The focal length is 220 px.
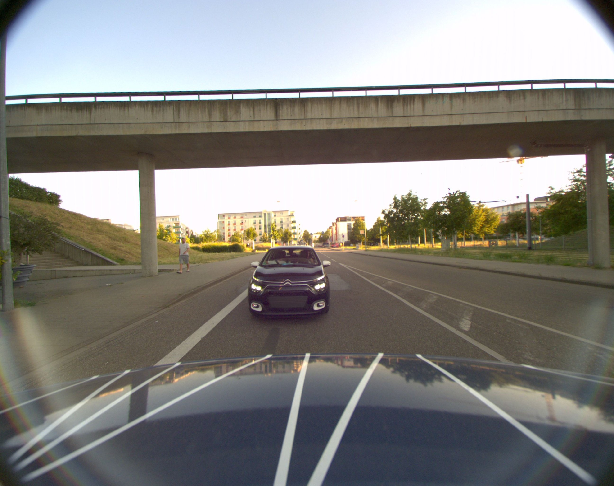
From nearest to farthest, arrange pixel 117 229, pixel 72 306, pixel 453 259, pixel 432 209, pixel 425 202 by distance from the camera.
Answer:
pixel 72 306 < pixel 453 259 < pixel 432 209 < pixel 117 229 < pixel 425 202

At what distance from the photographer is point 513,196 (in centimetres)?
1958

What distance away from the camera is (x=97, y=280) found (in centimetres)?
1022

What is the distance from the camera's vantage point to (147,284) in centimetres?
855

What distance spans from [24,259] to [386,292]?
552 inches

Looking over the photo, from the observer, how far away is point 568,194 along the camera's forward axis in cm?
2141

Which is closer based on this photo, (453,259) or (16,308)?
(16,308)

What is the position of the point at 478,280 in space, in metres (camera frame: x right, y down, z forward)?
(6.99, 1.44, 8.87)

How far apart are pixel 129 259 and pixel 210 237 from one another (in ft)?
183

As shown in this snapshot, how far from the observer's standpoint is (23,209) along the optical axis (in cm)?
1611

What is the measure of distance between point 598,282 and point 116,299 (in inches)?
623

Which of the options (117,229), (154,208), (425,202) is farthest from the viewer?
(425,202)

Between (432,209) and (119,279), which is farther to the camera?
(432,209)

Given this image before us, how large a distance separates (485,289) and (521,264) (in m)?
8.06

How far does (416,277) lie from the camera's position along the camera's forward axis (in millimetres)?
9701

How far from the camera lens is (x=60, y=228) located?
30.4ft

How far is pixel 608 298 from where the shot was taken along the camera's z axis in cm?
594

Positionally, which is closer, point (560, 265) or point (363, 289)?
point (363, 289)

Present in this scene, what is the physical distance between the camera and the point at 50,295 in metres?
7.13

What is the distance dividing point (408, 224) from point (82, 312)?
1042 inches

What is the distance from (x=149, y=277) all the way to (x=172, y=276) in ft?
3.07

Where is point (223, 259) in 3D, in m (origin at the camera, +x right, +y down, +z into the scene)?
(-7.62, 1.30, 19.50)

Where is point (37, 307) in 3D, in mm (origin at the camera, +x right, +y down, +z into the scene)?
(-7093, 1623, 5647)
